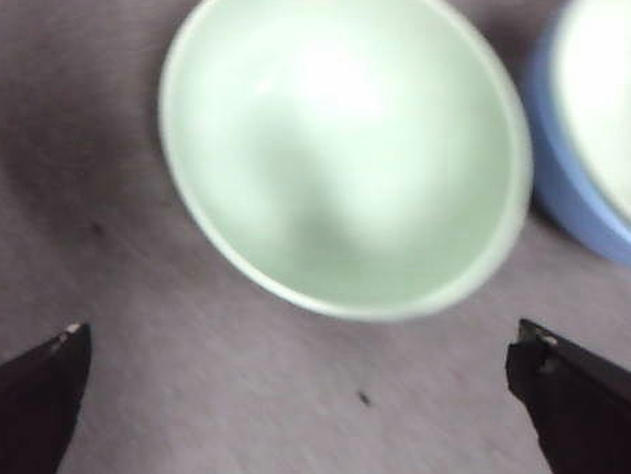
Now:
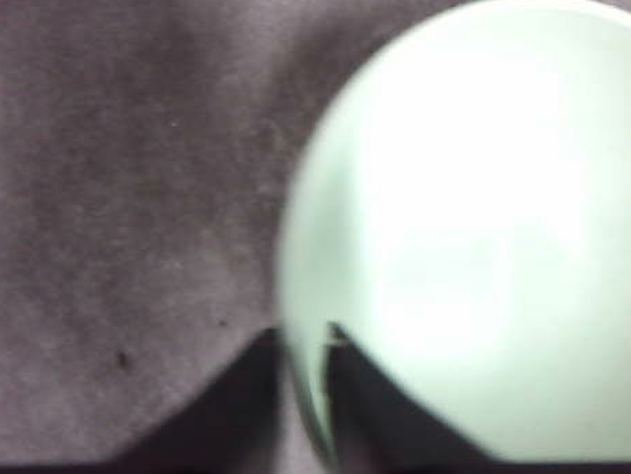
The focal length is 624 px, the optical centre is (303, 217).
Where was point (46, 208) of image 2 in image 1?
[32, 131]
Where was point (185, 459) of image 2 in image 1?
on the gripper
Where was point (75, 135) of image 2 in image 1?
[49, 85]
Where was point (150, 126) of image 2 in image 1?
[99, 77]
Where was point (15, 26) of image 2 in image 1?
[5, 21]
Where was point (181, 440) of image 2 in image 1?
on the gripper
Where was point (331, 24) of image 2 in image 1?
hidden
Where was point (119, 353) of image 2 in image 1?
[89, 221]
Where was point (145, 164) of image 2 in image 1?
[98, 101]
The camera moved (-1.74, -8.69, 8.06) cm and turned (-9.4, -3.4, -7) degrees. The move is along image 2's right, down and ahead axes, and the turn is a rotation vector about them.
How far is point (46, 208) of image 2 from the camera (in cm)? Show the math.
Match in image 1: (32, 131)
Lens distortion: small
Without the rotation = (32, 131) rotated by (9.4, 3.4, 7) degrees = (84, -4)
Shift in y = -4 − 208 = -212 px
Pixels from centre = -4 − 217 = -221 px
Depth = (focal length × move down − pixels from centre × move ahead) ÷ shift = (624 × (-8.69) − (-221) × 8.06) ÷ (-212) = (-5422.56 − (-1781.26)) ÷ (-212) = -3641.3 ÷ (-212) = 17.2 cm
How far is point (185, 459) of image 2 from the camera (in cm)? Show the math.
Match in image 1: it moves with the camera, so can't triangulate
Depth by eye ≈ 7.9 cm
